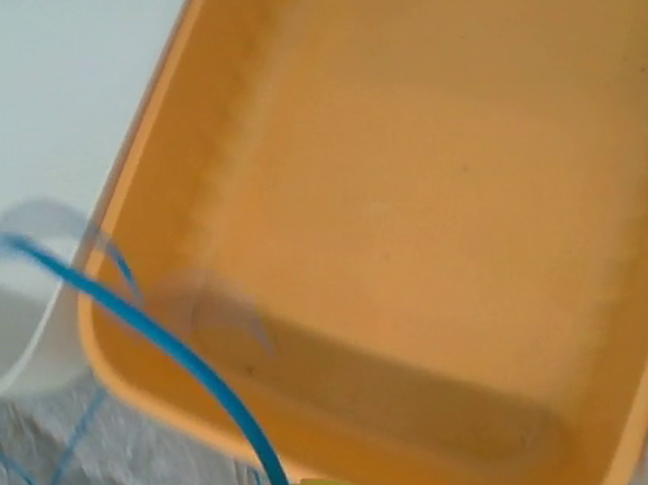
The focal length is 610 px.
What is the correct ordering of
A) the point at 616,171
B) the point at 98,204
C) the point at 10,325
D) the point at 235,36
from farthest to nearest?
1. the point at 10,325
2. the point at 235,36
3. the point at 616,171
4. the point at 98,204

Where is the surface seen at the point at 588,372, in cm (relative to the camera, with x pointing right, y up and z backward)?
(11.9, -5.9, -27.7)

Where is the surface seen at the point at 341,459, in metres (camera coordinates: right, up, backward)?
(0.008, -0.099, -0.272)

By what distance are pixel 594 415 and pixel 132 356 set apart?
209 mm

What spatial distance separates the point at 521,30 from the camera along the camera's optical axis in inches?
13.41

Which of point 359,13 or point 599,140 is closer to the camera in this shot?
point 599,140

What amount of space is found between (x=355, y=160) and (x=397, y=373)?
0.119 m

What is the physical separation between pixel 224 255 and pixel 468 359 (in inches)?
5.68

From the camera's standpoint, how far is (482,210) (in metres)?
0.320

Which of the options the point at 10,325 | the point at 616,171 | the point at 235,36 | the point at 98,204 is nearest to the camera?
the point at 98,204

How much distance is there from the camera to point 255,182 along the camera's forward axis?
1.151 feet

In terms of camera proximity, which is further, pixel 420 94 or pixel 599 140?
pixel 420 94

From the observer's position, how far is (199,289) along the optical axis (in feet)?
1.116

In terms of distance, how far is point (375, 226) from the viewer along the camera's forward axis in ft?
1.085

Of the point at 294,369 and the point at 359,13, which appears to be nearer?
the point at 294,369

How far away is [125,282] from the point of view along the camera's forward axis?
0.302m

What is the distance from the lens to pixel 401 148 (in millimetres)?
338

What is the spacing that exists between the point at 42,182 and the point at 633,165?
1.129 feet

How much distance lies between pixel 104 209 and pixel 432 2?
216 mm

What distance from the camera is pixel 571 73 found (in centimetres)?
32.8

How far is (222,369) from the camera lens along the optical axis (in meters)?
0.327

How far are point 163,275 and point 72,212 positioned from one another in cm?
9.5

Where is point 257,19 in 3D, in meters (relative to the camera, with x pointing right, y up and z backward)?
(-0.038, 0.125, -0.349)
